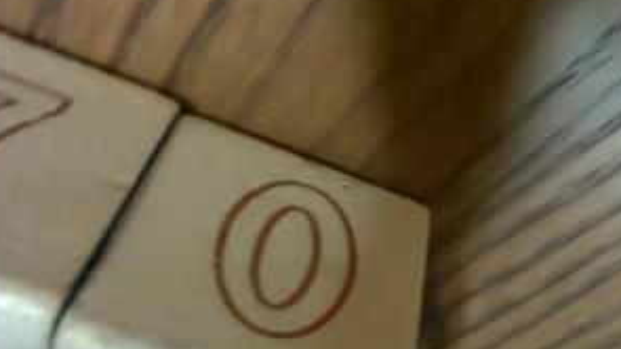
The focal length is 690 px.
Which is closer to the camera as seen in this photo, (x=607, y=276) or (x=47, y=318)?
(x=47, y=318)

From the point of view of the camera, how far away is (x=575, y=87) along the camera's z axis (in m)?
0.067

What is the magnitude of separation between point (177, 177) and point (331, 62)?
0.065 feet

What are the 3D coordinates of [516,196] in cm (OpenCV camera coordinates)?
(2.4, 0.3, 7.8)

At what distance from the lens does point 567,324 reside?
9.1 cm

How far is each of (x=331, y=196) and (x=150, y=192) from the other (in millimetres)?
19

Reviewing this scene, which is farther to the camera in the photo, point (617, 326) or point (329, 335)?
point (617, 326)

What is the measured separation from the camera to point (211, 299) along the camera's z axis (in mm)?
67

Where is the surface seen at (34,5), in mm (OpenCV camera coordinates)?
(-27, -17, 76)

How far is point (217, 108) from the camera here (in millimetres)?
79

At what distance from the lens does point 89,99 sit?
7.6cm

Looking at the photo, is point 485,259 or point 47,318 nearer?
point 47,318

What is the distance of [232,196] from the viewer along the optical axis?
2.91 inches

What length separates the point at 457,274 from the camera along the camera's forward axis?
8.9 centimetres

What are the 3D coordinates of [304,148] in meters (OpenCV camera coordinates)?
(0.000, -0.003, 0.080)

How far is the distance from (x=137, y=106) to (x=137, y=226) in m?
0.014

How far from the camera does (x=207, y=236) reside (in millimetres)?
71

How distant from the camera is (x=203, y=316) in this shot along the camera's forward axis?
0.066 meters

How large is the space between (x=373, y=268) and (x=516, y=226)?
0.065 ft

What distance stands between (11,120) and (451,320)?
0.060 meters
